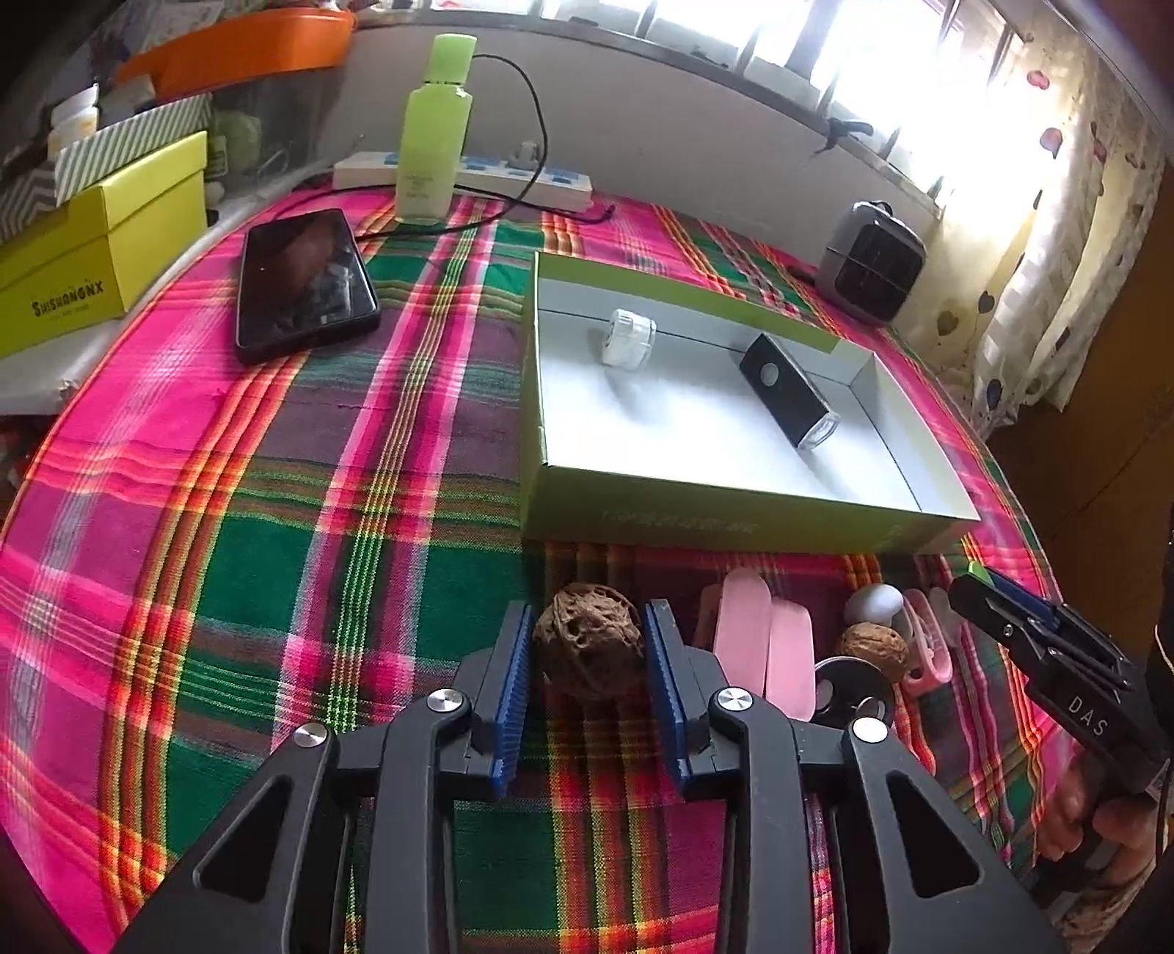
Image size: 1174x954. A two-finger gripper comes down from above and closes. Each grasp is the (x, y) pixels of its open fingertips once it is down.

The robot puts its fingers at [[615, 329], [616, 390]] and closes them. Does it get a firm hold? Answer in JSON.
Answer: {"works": true}

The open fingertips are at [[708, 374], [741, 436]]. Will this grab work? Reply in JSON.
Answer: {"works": false, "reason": "misses"}

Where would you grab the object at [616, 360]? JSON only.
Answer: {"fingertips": [[579, 341], [663, 374]]}

